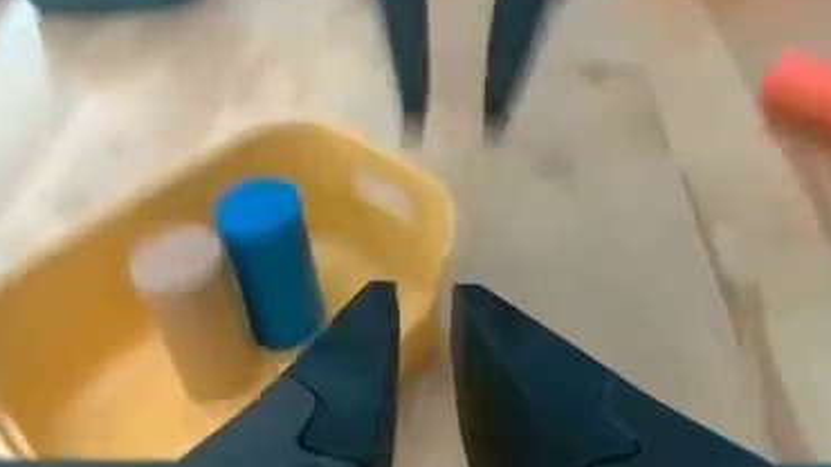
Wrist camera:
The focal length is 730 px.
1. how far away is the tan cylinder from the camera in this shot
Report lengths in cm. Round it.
23 cm
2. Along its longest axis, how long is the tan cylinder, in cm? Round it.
6 cm
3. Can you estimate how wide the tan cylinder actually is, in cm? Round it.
3 cm
